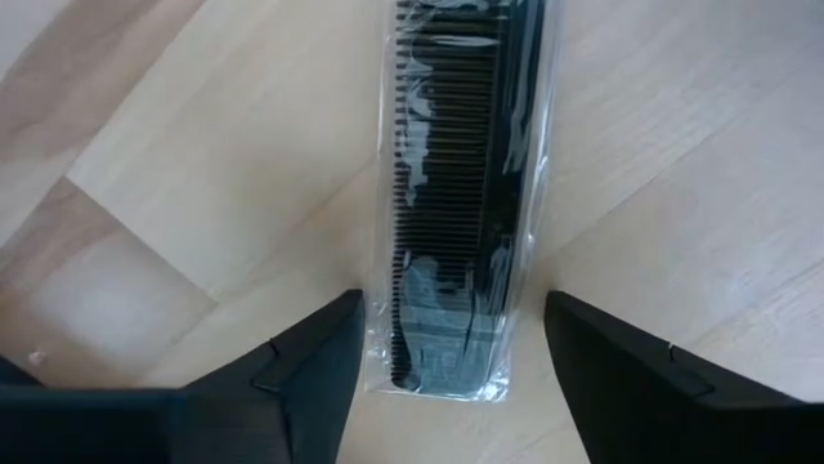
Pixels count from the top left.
Prompt: Determine whether the black comb at (458,193) is within 2 cm of the end-effector fingertips. Answer yes or no.
Response: No.

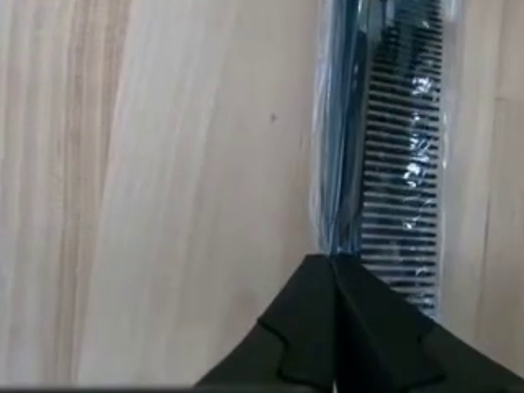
Prompt: Determine whether the black comb at (392,77) is within 9 cm of the end-effector fingertips. Answer yes or no.
Response: Yes.

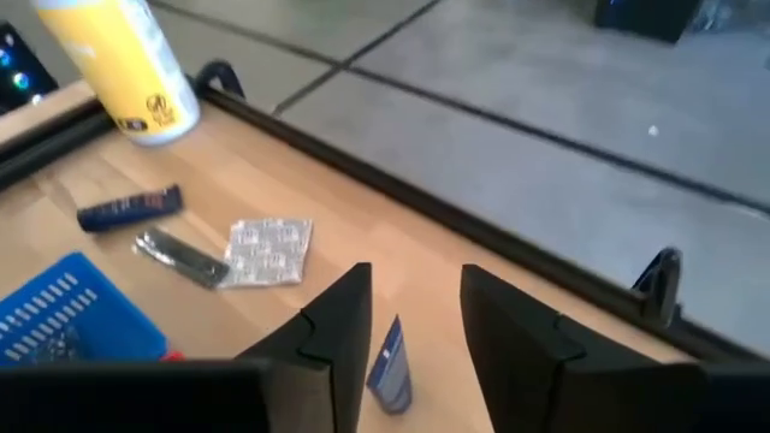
Prompt: Determine whether the small upright dark navy tube at (390,363) is within 9.8 cm of the end-effector fingertips. Answer yes or no.
Response: No.

